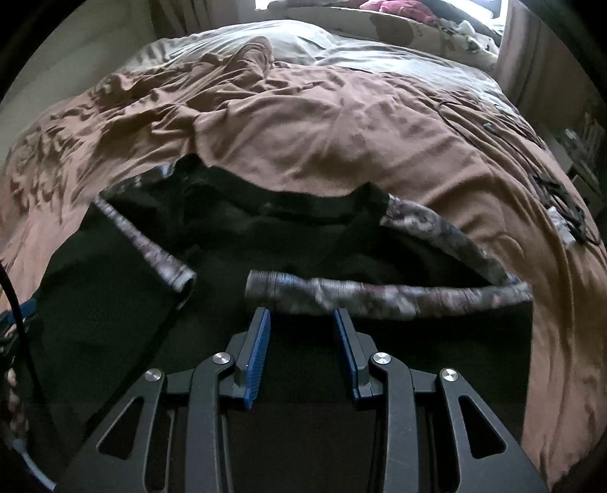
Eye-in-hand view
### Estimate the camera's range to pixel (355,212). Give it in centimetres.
Its depth is about 19.6 centimetres.

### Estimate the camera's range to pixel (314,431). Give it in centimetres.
Its depth is about 11.7 centimetres.

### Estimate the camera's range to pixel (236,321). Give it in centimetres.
Its depth is about 15.8 centimetres.

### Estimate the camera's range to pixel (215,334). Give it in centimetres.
Its depth is about 15.4 centimetres.

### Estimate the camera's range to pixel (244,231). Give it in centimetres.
Its depth is about 19.4 centimetres.

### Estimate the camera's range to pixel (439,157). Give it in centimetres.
Its depth is about 21.8 centimetres.

